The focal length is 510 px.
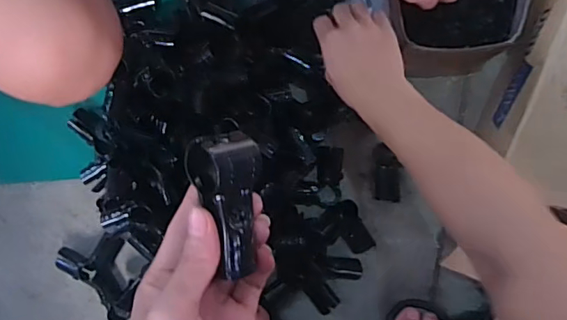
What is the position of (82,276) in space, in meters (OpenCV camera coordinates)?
(-0.294, 0.170, 0.711)

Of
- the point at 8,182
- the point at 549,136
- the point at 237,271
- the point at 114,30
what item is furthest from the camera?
the point at 8,182

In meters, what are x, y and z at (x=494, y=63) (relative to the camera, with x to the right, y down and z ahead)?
(0.278, -0.126, 0.730)

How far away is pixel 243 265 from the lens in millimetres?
305

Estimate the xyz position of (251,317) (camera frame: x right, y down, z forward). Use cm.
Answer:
(-2.0, 9.9, 31.6)

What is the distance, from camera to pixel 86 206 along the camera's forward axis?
738mm

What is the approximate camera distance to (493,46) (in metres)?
0.666

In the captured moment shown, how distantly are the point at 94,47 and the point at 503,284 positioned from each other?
1.247ft

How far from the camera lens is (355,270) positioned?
72.7cm

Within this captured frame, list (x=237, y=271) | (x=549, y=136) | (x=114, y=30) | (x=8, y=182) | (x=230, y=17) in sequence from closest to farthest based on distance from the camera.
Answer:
1. (x=237, y=271)
2. (x=114, y=30)
3. (x=549, y=136)
4. (x=230, y=17)
5. (x=8, y=182)

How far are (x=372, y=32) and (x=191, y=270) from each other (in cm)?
39.6

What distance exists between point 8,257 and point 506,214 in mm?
698

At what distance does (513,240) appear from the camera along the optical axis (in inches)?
16.18

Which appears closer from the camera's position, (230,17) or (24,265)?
(230,17)

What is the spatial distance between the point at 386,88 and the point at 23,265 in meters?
0.603

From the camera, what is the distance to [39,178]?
755 millimetres

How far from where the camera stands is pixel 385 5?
68.6cm

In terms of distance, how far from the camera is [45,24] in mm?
398

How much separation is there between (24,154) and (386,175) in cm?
53.4

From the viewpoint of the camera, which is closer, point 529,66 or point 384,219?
point 529,66

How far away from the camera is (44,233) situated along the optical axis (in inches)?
29.45

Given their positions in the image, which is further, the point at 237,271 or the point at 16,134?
the point at 16,134

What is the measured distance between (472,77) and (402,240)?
0.243m
